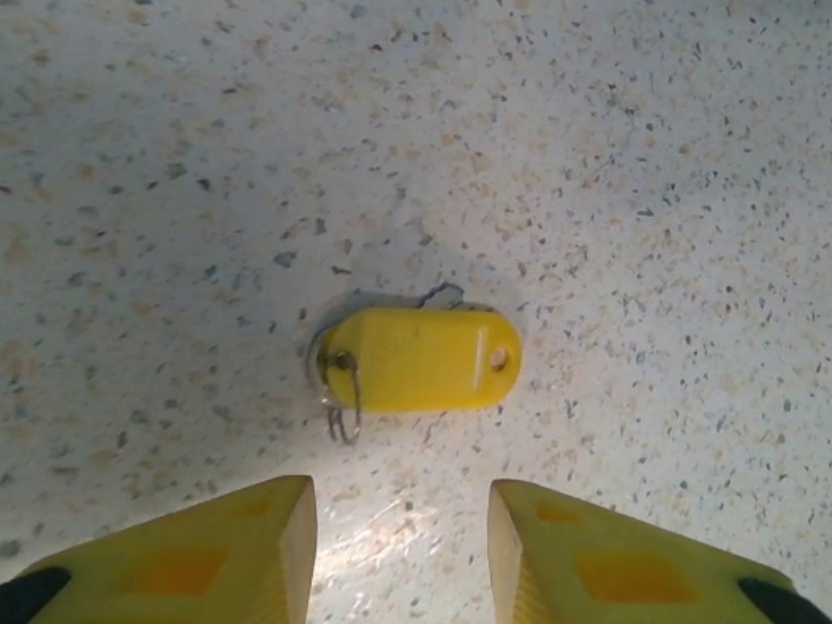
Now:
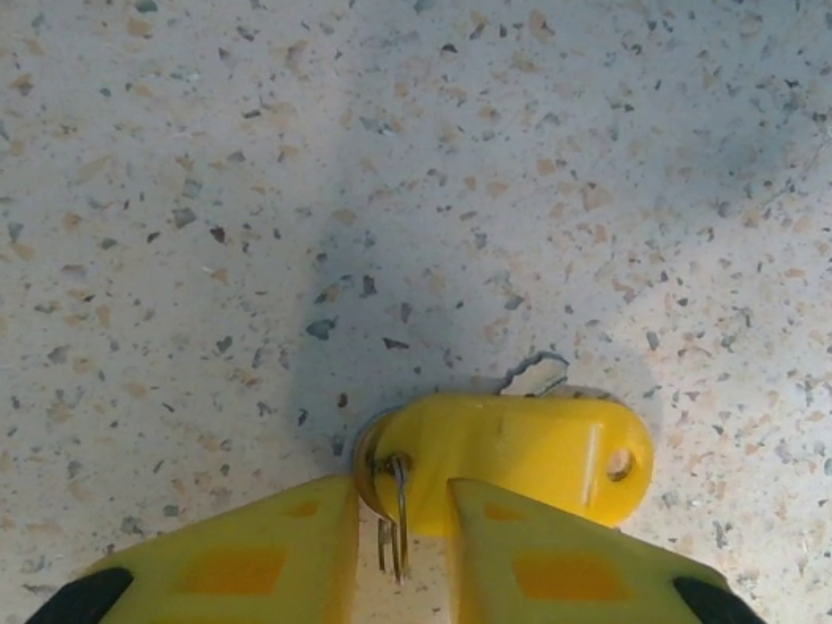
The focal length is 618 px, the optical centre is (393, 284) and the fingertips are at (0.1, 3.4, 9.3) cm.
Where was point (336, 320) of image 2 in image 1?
[296, 252]
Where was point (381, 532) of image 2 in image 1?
[331, 417]
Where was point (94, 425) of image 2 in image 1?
[106, 336]
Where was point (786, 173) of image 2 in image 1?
[609, 150]
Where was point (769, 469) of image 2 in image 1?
[600, 361]
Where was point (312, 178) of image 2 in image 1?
[276, 142]
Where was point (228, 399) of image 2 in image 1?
[214, 314]
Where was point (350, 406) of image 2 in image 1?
[308, 318]
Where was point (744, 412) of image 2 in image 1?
[584, 321]
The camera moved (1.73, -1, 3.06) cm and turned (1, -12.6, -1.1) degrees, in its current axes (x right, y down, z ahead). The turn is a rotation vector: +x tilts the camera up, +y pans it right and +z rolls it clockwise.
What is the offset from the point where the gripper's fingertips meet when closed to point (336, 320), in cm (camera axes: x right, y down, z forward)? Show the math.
Match in image 1: (296, 252)
Lens distortion: small
With the camera's turn undone = (296, 252) rotated by (-1, 12.6, 1.1) degrees = (433, 263)
Shift in x = 433 - 336 = 97 px
Pixels from centre = 433 - 393 = 40 px
Depth = (focal length * move right - pixels from centre * move ahead) / shift = (618 * 1.73 - 40 * 3.06) / 97 = (1069.14 - 122.4) / 97 = 946.74 / 97 = 9.8 cm
Right of the camera = (x - centre x) * depth / focal length = (336 - 393) * 9.8 / 618 = -0.9 cm
Down from the camera = (y - centre y) * depth / focal length = (320 - 284) * 9.8 / 618 = 0.6 cm
From the fingertips = (right, down, depth) - fingertips = (-0.9, 0.6, 9.8) - (0.1, 3.4, 9.3) = (-1.0, -2.8, 0.5) cm
Between the fingers? no
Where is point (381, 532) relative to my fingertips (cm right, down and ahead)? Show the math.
Match in image 1: (331, 417)
Lens distortion: small
With the camera's turn undone = (331, 417) rotated by (-1, 12.6, 1.1) degrees = (465, 429)
Shift in y = 429 - 532 = -103 px
Pixels from centre = 429 - 284 = 145 px
Depth = (focal length * move down - pixels from centre * move ahead) / shift = (618 * (-1) - 145 * 3.06) / (-103) = (-618 - 443.7) / (-103) = -1061.7 / (-103) = 10.3 cm
Right of the camera = (x - centre x) * depth / focal length = (381 - 393) * 10.3 / 618 = -0.2 cm
Down from the camera = (y - centre y) * depth / focal length = (532 - 284) * 10.3 / 618 = 4.1 cm
From the fingertips = (right, down, depth) - fingertips = (-0.2, 4.1, 10.3) - (0.1, 3.4, 9.3) = (-0.3, 0.7, 1.0) cm
Between the fingers? maybe
